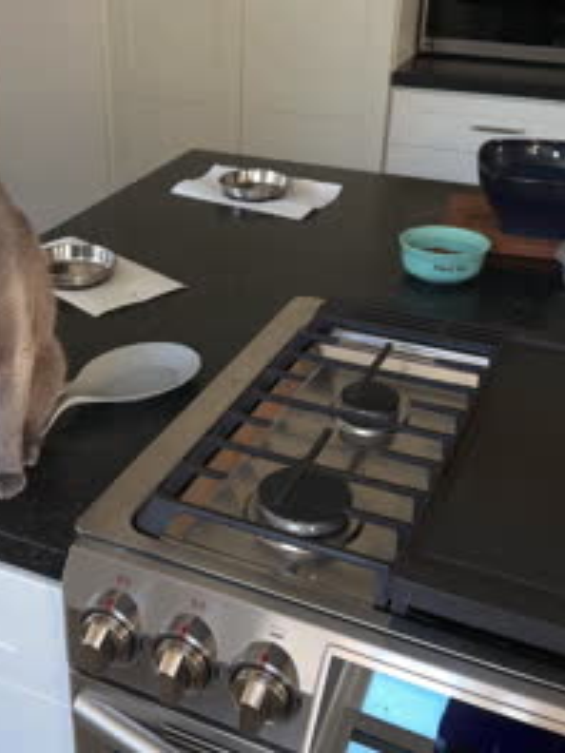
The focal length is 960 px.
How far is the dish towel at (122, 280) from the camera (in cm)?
142.7
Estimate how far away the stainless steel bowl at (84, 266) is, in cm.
148.2
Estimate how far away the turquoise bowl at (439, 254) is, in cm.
143.1
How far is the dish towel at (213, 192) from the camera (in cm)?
180.8
